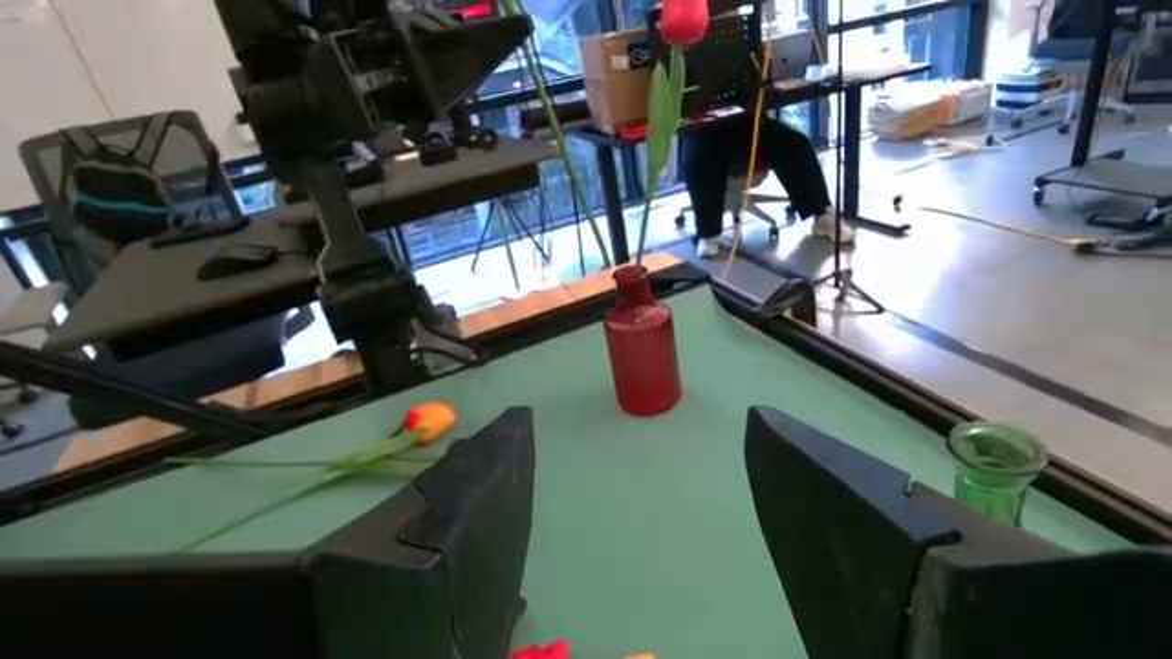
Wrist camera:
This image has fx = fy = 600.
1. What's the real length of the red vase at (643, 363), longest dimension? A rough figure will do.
0.13m
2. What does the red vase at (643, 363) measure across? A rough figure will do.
0.05m
